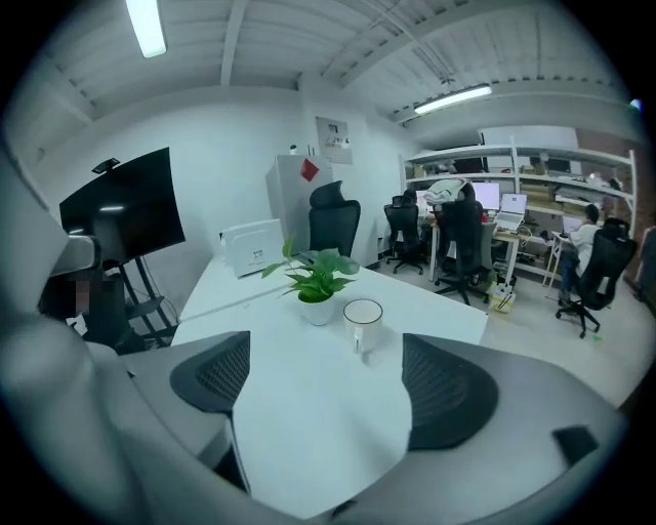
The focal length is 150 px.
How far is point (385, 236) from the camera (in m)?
2.641
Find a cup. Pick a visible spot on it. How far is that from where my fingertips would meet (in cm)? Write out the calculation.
Where the fingertips would meet: at (312, 332), depth ≈ 10.7 cm
Cup: at (363, 314), depth ≈ 31.4 cm
Ahead = object depth - fingertip depth = 31.4 - 10.7 = 20.7 cm
Right of the fingertips ≈ 9.4 cm
Down from the fingertips ≈ 6.3 cm
Total distance = √(ahead² + right² + down²) = √(20.7² + 9.4² + 6.3²) = 23.6 cm
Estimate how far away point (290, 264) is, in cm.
85.1
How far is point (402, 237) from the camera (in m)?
1.979
